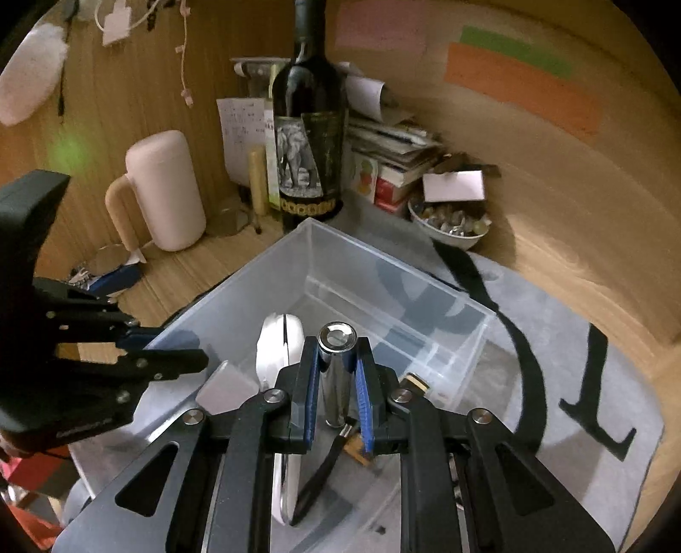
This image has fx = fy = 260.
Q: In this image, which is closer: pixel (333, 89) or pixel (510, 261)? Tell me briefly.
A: Pixel (333, 89) is the nearer one.
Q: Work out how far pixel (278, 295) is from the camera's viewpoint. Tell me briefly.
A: 0.22 meters, roughly.
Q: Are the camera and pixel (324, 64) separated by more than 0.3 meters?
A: no
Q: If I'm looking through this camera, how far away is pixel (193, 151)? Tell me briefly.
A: Somewhere near 0.31 meters.
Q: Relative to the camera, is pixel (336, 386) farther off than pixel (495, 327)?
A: no
